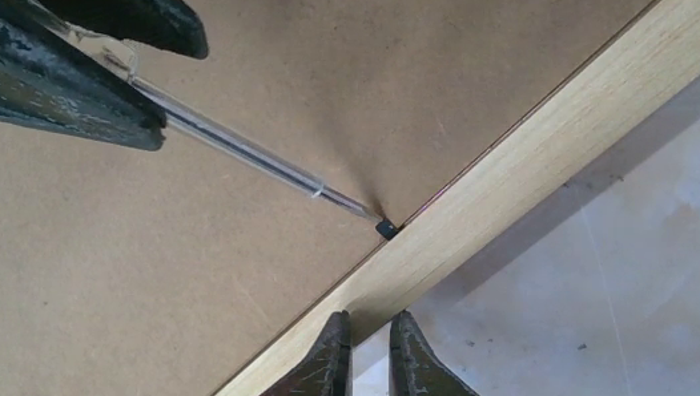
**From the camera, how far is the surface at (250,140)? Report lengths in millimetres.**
158 millimetres.

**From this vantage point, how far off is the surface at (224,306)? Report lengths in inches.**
6.9 inches.

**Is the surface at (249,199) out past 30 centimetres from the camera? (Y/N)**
N.

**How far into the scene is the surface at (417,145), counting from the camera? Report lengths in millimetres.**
138 millimetres.

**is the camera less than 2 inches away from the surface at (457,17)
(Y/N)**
N.

